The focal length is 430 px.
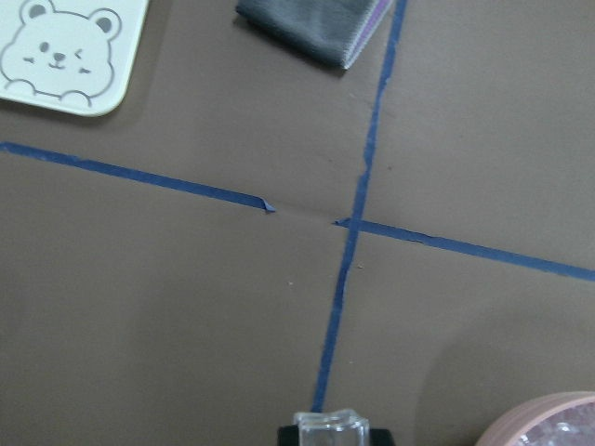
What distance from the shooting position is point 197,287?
1.263 ft

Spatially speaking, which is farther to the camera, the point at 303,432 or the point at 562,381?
the point at 562,381

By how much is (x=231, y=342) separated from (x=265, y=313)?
0.039m

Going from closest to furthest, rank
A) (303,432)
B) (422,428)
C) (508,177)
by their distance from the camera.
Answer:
(303,432) < (422,428) < (508,177)

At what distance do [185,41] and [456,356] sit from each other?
0.382m

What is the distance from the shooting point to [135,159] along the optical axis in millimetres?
399

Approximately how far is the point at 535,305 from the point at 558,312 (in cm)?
2.0

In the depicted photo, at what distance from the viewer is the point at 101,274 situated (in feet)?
1.271

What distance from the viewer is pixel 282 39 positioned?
0.407 metres

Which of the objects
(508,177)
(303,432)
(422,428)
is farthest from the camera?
(508,177)

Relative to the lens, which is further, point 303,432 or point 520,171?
point 520,171

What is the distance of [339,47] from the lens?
0.393 meters

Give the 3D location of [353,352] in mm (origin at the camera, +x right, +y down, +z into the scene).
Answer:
(48, 115, 377)

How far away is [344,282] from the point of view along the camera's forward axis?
0.384 m

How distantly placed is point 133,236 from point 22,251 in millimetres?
102

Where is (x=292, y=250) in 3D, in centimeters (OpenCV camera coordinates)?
(-0.6, 2.6, 38.8)

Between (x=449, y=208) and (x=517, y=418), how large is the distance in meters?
0.176

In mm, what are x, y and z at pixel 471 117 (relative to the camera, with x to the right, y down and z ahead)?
(161, -97, 399)

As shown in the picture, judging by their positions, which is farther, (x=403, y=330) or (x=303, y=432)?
(x=403, y=330)

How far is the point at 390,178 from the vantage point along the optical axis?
0.394m

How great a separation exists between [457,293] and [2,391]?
41.2 centimetres

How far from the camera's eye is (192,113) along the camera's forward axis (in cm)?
40.3

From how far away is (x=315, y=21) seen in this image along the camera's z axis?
1.309 feet
